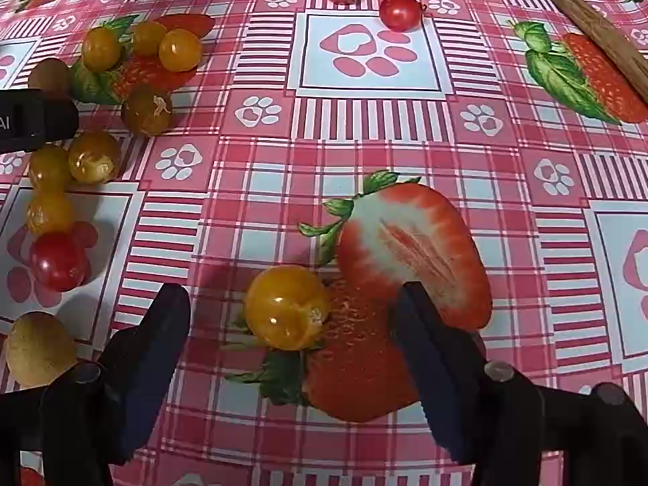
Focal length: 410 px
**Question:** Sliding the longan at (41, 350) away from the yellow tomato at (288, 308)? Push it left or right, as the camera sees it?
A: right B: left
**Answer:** B: left

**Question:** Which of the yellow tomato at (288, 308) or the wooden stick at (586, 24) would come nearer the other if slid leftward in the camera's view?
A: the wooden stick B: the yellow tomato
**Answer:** A: the wooden stick

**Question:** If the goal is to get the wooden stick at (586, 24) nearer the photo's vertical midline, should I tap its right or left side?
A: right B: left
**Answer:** A: right

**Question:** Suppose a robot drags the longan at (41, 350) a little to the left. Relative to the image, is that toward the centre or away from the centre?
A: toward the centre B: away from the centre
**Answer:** B: away from the centre

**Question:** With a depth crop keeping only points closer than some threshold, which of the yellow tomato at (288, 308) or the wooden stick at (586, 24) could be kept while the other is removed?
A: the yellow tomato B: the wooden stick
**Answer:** A: the yellow tomato

